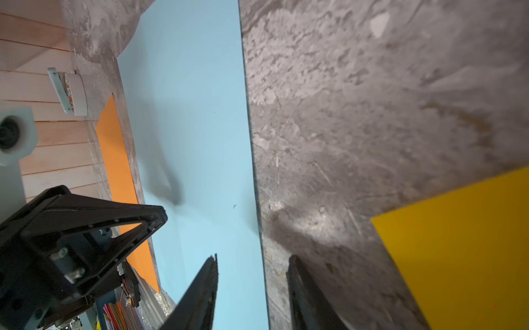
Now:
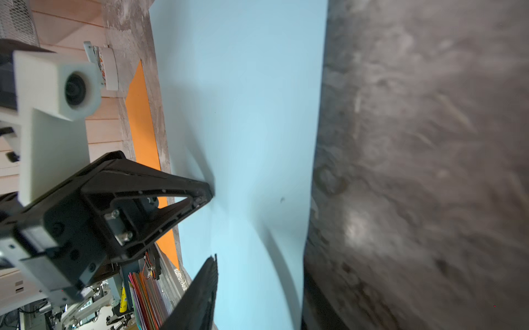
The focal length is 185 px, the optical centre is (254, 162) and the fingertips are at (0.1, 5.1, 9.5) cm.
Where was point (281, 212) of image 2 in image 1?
[235, 217]
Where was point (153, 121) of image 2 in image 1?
[126, 149]
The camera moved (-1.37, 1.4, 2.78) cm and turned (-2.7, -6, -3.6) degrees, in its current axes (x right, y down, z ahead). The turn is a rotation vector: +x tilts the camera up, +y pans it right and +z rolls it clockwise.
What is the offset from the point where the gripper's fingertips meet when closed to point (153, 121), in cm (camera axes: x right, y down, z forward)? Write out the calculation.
Match in image 1: (126, 149)
Lens distortion: small
With the camera's turn undone = (126, 149) rotated by (2.7, 6, 3.6) degrees = (153, 134)
Parallax in y = 134 − 121 = 13 px
Pixels from centre = 134 − 162 = -28 px
Depth = (focal length × move down − pixels from centre × move ahead) / parallax = (185 × 1.4 − (-28) × 2.78) / 13 = (259 − (-77.84)) / 13 = 336.84 / 13 = 25.9 cm
Right of the camera ≈ -14.1 cm
Down from the camera ≈ -5.5 cm
From the fingertips = (right, down, depth) − fingertips = (-14.1, -5.5, 25.9) − (0.1, 5.1, 9.5) = (-14.2, -10.6, 16.4) cm
Between the fingers? no
